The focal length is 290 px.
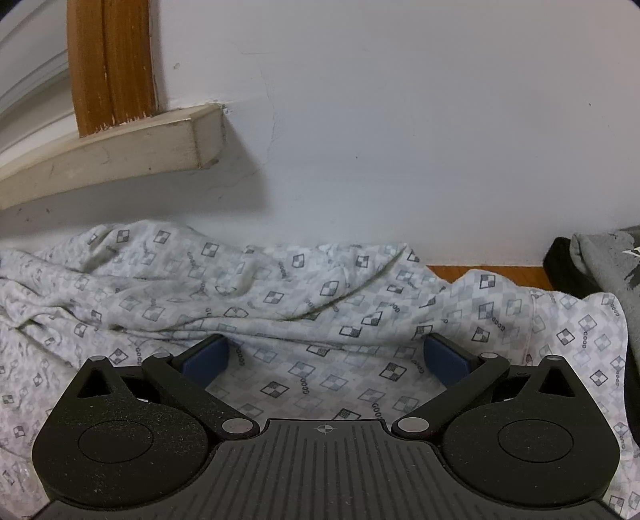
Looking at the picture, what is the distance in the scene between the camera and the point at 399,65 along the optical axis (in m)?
0.17

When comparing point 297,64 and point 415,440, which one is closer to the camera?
point 415,440

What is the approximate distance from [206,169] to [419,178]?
16.6cm

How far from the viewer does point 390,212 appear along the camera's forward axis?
0.760 feet

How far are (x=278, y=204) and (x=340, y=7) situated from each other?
158 millimetres

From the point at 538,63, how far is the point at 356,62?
0.15 metres

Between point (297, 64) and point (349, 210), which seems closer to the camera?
point (297, 64)

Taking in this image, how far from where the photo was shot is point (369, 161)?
20.9 centimetres

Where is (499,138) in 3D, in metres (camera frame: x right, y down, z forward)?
(0.136, -0.096, 0.190)

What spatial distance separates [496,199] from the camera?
0.22m

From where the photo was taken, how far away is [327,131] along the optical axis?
0.647ft

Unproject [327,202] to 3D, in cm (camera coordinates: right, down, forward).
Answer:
(0.0, -4.5, 22.9)

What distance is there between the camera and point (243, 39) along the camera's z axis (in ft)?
0.51

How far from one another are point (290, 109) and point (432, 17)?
0.404ft

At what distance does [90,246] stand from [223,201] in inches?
4.75

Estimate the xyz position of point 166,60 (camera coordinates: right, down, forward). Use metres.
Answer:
(-0.117, -0.146, 0.157)

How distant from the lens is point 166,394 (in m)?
0.06

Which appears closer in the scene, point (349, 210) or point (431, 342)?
point (431, 342)

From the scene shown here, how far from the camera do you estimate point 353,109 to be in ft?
0.61

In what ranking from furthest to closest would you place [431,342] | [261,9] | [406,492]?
1. [261,9]
2. [431,342]
3. [406,492]

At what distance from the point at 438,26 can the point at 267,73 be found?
0.12 metres

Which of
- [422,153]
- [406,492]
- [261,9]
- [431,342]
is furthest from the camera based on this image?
[422,153]

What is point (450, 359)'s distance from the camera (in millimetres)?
99
